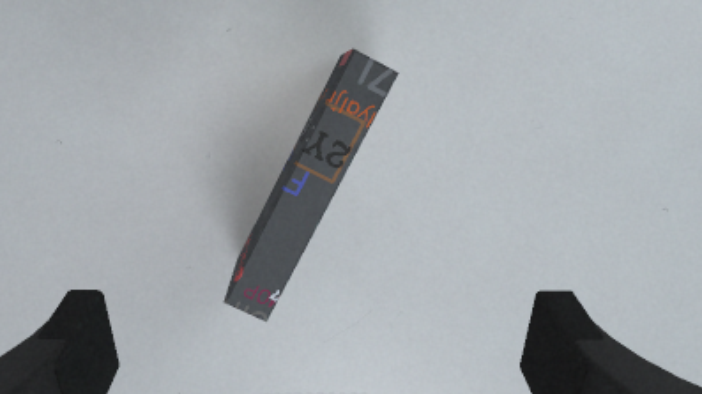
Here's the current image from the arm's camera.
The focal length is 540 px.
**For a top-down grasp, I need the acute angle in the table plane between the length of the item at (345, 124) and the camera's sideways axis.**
62°

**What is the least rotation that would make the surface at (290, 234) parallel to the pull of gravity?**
90°

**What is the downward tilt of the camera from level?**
76°

